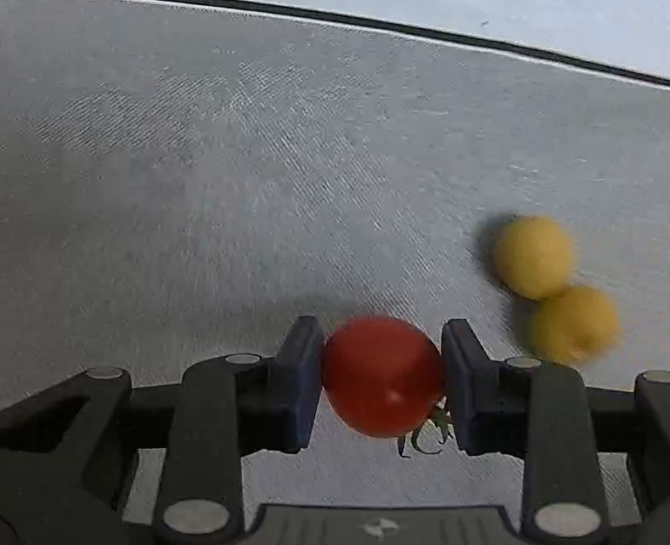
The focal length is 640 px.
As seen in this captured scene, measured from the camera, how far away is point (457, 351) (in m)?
0.12

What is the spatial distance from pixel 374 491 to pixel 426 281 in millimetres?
68

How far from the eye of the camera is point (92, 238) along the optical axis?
0.19 metres

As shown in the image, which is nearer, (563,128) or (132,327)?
(132,327)

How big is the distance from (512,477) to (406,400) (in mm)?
70

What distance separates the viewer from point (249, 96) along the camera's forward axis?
0.21 meters

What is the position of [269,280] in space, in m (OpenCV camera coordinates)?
(-0.020, 0.003, 0.197)

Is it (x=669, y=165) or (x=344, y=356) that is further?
(x=669, y=165)

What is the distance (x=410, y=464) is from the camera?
7.37 inches

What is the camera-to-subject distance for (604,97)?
22.5cm

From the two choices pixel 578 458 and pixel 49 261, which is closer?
pixel 578 458

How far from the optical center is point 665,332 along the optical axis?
0.20m

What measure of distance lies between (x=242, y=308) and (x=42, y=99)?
103 mm

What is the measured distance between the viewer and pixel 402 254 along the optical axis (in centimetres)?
20.3

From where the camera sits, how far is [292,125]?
210mm

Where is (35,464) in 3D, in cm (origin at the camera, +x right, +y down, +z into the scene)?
(-3.7, 2.5, 7.0)

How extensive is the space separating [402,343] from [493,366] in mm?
39

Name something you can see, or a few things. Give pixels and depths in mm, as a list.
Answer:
- red cherry tomato [384,374]: 144 mm
- grey cloth [62,165]: 197 mm
